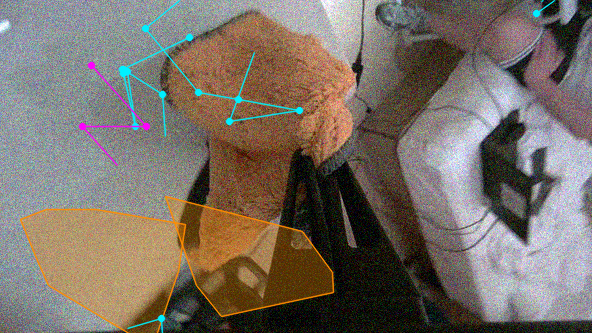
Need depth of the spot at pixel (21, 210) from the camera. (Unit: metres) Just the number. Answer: 0.210
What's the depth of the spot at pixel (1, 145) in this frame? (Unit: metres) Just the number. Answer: 0.195
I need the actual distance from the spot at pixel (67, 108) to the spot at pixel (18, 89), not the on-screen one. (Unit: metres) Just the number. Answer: 0.027
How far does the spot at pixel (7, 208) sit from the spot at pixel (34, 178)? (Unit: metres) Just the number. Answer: 0.026
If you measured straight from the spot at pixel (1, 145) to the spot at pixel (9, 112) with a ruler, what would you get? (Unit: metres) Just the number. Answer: 0.023
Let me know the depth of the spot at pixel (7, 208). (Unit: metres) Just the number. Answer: 0.205
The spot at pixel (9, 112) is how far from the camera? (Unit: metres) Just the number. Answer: 0.192
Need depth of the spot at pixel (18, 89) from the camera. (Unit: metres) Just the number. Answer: 0.191
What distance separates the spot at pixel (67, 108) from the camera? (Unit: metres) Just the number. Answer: 0.207
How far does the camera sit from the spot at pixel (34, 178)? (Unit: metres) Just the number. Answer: 0.208
